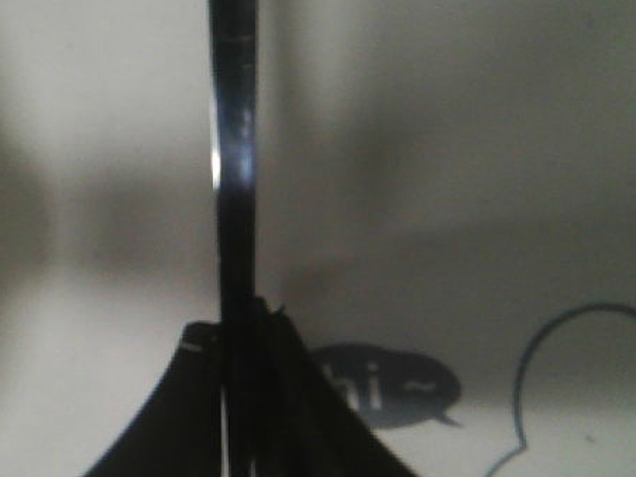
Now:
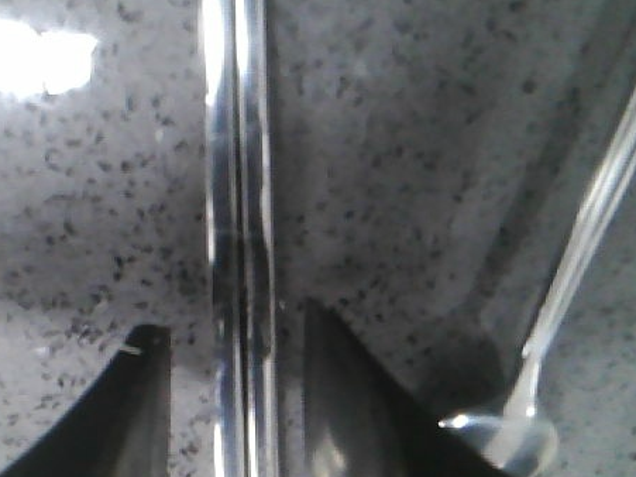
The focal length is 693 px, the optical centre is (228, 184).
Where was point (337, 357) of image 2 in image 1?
on the gripper
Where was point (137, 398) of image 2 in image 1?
on the gripper
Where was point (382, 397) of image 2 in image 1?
on the gripper
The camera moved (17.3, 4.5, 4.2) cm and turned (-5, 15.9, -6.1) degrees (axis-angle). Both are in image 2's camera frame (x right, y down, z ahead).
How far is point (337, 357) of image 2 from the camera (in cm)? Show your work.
Match in image 1: it moves with the camera, so can't triangulate
Depth by eye: about 9.7 cm
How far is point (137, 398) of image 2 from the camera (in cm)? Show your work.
Match in image 1: it moves with the camera, so can't triangulate
Depth by eye: about 8.8 cm
